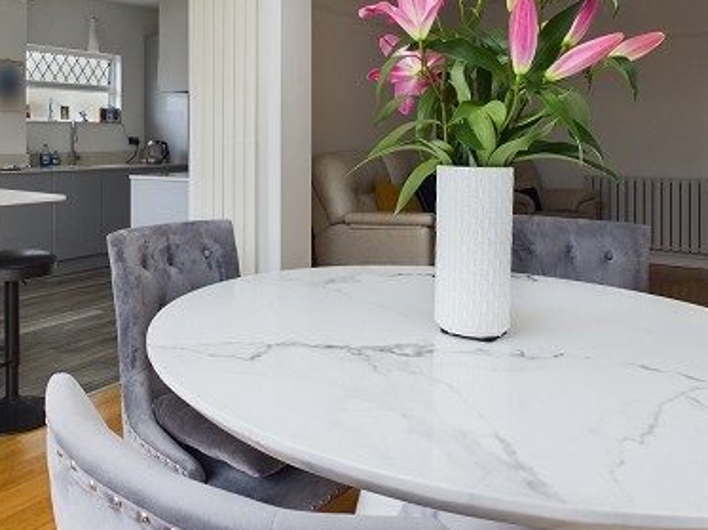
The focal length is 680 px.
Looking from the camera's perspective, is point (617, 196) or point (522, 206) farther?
point (617, 196)

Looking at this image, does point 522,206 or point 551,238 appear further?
point 522,206

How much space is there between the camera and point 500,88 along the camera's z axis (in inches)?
47.6

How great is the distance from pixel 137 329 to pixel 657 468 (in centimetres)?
121

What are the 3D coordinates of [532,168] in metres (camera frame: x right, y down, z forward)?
(1.62, -0.95, 6.69)

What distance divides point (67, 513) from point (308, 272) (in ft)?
4.34

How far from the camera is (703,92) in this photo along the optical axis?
6571 millimetres

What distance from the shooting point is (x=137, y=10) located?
6905mm

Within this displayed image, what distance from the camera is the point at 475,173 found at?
1179mm

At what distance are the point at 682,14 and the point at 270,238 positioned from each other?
5.04 metres

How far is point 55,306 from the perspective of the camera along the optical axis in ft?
14.4

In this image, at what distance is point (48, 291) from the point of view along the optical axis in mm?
4829

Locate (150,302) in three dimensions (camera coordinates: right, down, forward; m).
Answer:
(-0.54, 0.09, 1.75)

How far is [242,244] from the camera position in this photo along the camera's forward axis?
3461 millimetres

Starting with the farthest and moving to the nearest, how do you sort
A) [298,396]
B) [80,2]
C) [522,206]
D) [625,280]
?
[80,2] → [522,206] → [625,280] → [298,396]

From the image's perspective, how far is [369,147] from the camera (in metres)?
5.90

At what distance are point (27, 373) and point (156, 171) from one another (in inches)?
129

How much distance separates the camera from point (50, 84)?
621 cm

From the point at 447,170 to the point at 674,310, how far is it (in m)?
0.66

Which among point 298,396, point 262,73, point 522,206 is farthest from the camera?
point 522,206

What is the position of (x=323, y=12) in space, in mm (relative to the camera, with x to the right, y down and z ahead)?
(-248, -1978, 5137)

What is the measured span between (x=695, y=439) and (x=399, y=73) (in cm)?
72
